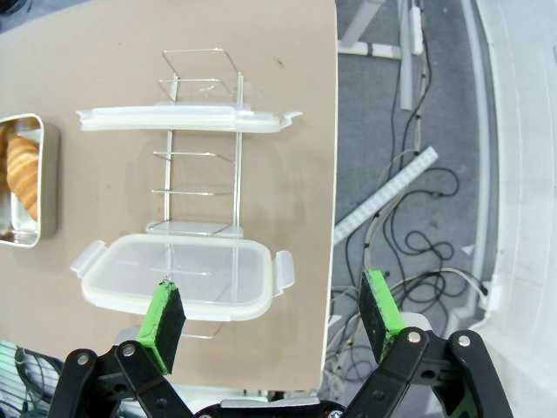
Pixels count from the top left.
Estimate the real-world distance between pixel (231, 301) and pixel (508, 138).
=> 142.7cm.
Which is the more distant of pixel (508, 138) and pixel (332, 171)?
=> Pixel (508, 138).
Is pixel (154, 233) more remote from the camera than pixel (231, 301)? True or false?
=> True.
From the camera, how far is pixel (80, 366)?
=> 7.8cm.
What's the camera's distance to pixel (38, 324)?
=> 40.7cm.
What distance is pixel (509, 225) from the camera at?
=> 113.7cm.
